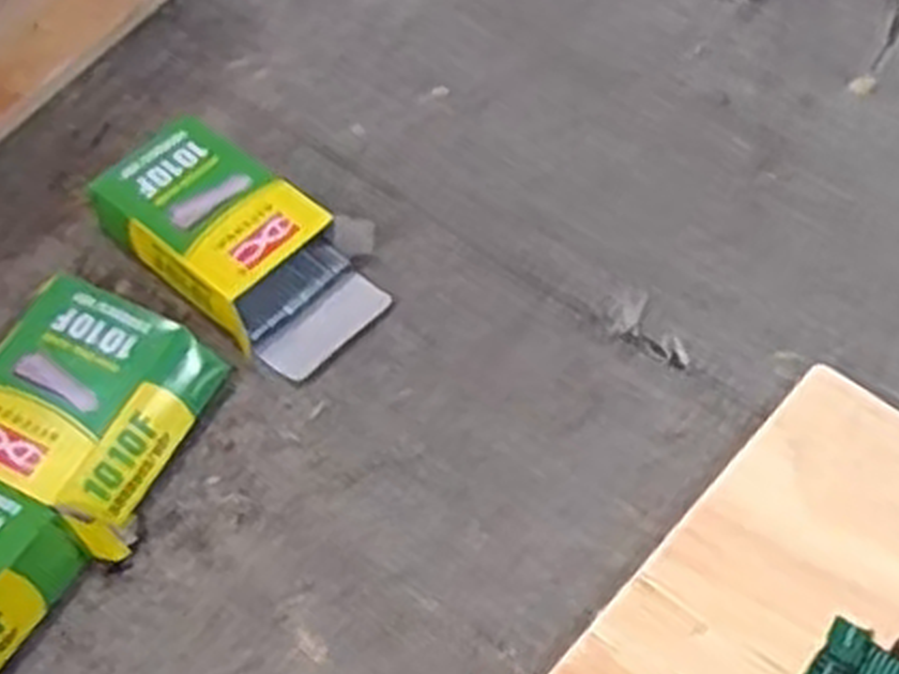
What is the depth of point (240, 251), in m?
0.609
